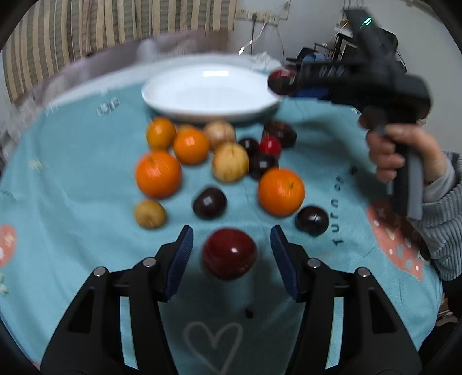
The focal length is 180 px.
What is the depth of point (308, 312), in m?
0.045
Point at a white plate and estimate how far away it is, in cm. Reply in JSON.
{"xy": [198, 93], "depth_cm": 31.0}
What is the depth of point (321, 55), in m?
0.837
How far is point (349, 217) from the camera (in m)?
0.161
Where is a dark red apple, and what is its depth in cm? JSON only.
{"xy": [230, 253], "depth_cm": 10.7}
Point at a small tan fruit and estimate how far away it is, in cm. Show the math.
Pixel: (230, 161)
Edge pixels: (230, 142), (230, 182)
Apparent span = 182 − 142 = 40 px
Actual span ≈ 4.0 cm
Distance = focal length × actual span ÷ apparent span = 180 × 4.0 ÷ 40 = 18.0 cm
